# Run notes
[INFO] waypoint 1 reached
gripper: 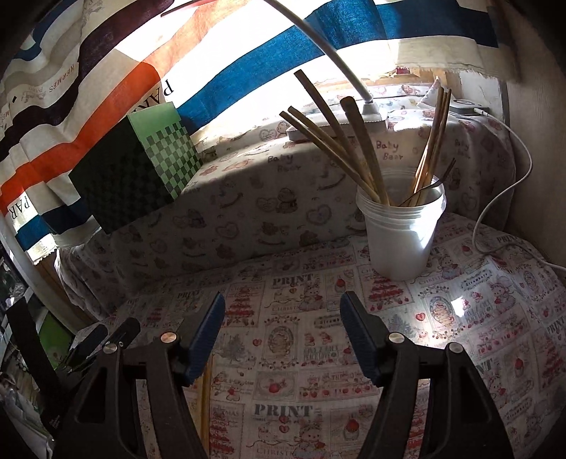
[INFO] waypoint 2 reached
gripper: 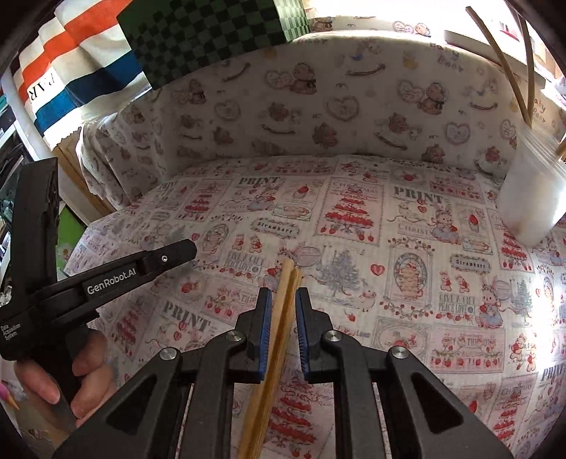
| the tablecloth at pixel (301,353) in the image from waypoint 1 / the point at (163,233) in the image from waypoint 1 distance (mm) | 267 |
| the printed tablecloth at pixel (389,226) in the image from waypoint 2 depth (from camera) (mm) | 164 |
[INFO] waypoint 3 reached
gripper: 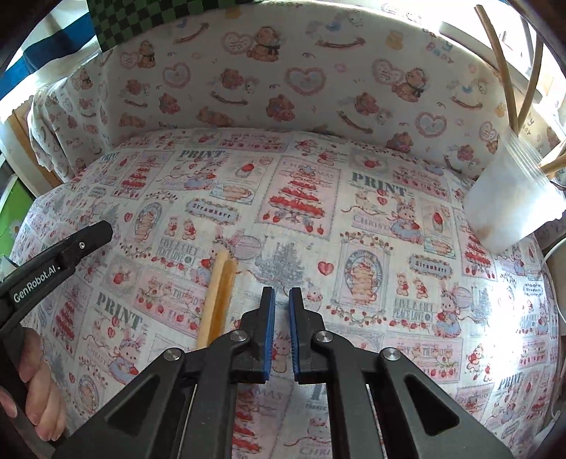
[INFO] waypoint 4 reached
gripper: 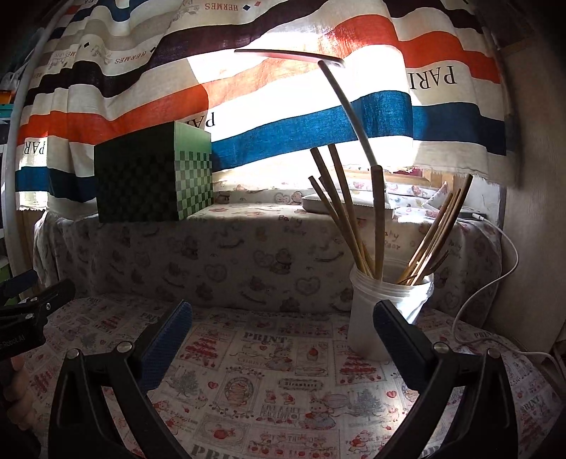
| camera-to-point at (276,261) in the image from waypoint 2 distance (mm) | 171 |
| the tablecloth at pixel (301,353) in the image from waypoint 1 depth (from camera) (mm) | 195 |
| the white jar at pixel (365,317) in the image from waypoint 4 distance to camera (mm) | 203 |
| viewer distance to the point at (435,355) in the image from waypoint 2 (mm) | 100 |
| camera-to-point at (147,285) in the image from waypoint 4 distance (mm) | 313 |
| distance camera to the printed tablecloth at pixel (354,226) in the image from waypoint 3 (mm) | 153 |
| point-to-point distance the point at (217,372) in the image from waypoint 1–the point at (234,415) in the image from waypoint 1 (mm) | 54 |
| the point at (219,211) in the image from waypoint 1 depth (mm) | 287 |
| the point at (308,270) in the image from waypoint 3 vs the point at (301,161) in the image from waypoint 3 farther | point at (301,161) in the image from waypoint 3 |
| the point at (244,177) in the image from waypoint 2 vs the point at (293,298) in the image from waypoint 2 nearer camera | point at (293,298) in the image from waypoint 2 |
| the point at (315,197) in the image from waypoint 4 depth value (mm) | 297 |
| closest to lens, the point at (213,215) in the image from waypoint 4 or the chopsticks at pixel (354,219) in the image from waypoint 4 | chopsticks at pixel (354,219) in the image from waypoint 4 |
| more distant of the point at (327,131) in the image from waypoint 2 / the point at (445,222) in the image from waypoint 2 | point at (327,131) in the image from waypoint 2 |
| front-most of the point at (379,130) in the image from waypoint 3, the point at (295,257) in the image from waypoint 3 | point at (295,257) in the image from waypoint 3 |
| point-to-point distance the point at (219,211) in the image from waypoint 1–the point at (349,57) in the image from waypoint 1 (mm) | 263 |
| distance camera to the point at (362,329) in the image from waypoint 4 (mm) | 210 |
